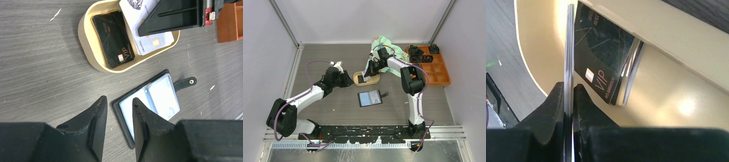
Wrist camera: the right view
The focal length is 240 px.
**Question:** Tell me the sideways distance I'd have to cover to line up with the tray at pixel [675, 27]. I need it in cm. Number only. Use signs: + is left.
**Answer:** -5.0

